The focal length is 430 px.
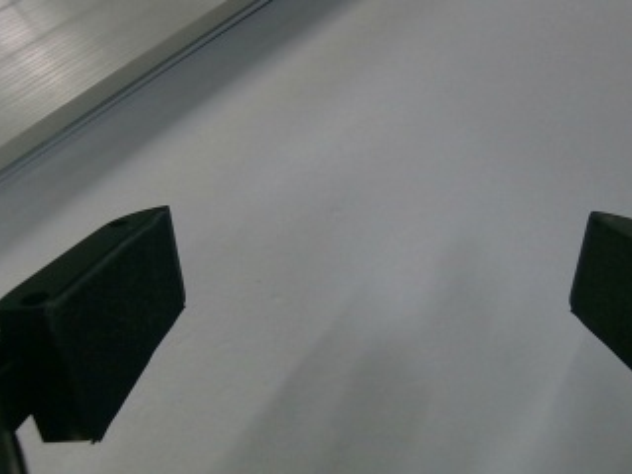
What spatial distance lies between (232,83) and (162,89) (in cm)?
3.7

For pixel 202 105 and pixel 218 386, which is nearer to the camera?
pixel 218 386

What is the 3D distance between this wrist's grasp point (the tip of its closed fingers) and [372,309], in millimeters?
46

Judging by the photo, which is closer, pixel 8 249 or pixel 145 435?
pixel 145 435

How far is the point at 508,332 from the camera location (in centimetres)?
13.8

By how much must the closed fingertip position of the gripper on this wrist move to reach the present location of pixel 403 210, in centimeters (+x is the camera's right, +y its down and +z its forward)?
(1.7, -1.3, 6.0)

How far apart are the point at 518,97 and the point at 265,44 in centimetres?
13.9

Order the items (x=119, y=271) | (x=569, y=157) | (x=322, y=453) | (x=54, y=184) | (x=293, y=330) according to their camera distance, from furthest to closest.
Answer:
(x=54, y=184) → (x=569, y=157) → (x=293, y=330) → (x=322, y=453) → (x=119, y=271)

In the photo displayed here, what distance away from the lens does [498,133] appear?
0.611 feet

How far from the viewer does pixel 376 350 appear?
0.142 metres

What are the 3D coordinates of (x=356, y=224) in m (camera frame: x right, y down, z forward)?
(0.016, -0.005, 0.170)

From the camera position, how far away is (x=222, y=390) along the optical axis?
14.3 cm

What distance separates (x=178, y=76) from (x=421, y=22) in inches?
5.41

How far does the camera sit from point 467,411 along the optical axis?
0.418 feet

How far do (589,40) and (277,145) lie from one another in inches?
6.74

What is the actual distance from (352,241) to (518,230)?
0.064 metres

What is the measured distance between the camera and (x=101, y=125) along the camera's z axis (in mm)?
224

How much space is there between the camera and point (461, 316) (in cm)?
14.4

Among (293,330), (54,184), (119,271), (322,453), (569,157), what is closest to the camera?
(119,271)

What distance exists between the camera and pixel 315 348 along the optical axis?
145 millimetres

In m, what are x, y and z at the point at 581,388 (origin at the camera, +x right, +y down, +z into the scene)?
(0.082, 0.047, 0.126)

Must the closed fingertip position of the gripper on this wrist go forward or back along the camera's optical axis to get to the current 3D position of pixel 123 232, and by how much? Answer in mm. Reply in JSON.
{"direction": "back", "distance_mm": 24}

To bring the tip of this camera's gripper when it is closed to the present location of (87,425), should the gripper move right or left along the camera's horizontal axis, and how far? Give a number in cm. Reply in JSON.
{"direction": "left", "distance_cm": 5.5}

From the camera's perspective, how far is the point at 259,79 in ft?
0.744

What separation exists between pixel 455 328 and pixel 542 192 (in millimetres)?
70

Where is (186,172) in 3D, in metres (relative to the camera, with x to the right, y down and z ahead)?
(-0.058, -0.029, 0.198)
